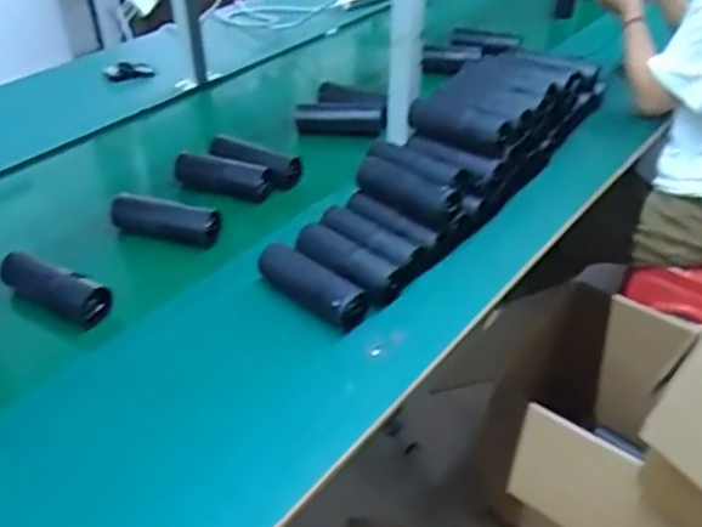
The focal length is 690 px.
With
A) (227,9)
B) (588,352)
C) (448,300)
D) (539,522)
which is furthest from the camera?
(227,9)

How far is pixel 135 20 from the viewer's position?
249.6 cm

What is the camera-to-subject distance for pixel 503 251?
3.360 ft

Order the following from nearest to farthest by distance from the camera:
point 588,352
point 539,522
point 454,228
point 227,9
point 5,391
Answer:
point 5,391
point 454,228
point 539,522
point 588,352
point 227,9

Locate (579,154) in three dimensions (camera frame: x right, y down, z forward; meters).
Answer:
(0.435, -0.207, 1.307)

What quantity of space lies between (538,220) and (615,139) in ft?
1.325

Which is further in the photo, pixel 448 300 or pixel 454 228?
pixel 454 228

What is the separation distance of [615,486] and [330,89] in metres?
0.904

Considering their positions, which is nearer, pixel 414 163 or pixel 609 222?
pixel 414 163

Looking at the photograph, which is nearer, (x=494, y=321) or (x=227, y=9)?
(x=494, y=321)

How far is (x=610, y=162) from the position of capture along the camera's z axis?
1.295 meters

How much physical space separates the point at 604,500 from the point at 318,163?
31.08 inches

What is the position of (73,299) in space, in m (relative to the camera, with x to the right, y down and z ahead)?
(-0.366, 0.047, 0.907)

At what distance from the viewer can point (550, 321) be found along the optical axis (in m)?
1.517

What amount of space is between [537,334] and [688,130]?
0.535 meters

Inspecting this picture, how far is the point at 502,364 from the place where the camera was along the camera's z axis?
1.554 metres

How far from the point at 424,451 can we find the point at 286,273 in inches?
33.53

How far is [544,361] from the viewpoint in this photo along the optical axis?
5.063 ft

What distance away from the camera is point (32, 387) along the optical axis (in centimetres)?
84.8

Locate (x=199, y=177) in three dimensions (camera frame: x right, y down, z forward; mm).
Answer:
(-262, -148, 1191)

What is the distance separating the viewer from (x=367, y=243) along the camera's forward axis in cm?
97.9

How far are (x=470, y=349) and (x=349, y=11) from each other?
1.053 m

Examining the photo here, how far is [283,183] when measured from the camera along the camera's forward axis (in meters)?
1.183
